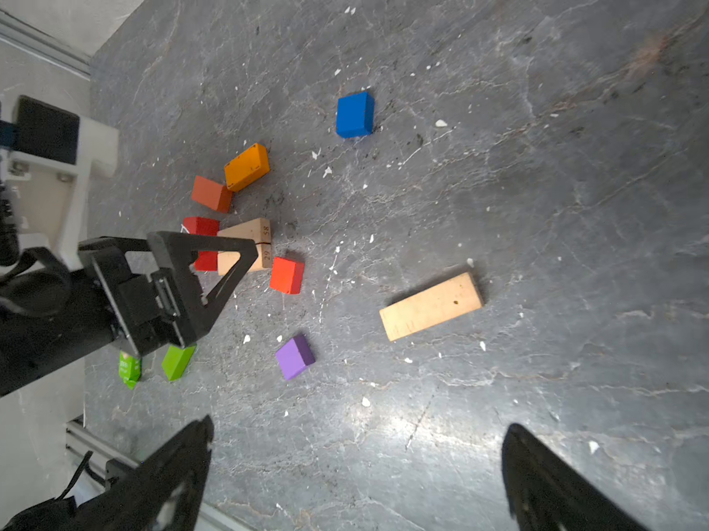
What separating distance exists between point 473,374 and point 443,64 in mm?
224

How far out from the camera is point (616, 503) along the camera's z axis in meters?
0.173

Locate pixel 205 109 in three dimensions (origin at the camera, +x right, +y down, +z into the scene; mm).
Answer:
(-199, -196, 401)

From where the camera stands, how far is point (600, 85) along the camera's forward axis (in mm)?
184

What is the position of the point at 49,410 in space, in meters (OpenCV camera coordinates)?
(-0.615, 0.274, 0.604)

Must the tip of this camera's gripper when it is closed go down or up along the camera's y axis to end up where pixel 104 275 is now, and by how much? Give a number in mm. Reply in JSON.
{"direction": "up", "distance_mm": 46}

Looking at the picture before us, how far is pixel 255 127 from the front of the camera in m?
0.348

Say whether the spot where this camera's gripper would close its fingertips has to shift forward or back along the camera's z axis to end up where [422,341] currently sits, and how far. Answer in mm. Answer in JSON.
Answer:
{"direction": "forward", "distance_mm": 142}

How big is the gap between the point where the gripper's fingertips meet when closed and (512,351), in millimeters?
154

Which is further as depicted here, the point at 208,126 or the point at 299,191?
the point at 208,126

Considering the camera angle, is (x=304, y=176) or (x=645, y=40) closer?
(x=645, y=40)

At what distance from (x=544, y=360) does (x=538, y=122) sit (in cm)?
14.9

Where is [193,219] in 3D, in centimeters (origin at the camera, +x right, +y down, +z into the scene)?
(-19.0, -5.1, 35.4)

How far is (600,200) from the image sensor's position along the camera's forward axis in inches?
7.14

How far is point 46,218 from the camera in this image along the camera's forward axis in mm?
177

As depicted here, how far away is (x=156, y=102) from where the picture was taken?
0.472 metres

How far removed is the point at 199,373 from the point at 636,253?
0.447 meters

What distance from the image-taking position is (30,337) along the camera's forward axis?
0.160m

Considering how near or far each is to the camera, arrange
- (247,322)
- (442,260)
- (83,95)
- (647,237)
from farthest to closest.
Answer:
(83,95) → (247,322) → (442,260) → (647,237)

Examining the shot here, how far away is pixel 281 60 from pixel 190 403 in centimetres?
41.2

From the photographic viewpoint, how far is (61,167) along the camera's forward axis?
0.175 meters

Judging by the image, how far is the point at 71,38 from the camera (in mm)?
611

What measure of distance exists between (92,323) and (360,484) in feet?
0.768

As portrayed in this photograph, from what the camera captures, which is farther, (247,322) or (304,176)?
(247,322)

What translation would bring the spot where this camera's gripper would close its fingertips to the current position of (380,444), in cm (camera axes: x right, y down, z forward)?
(2.3, 9.1, 15.8)

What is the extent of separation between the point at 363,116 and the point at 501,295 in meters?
0.175

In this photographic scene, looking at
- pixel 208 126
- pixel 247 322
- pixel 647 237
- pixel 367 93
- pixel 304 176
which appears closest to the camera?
pixel 647 237
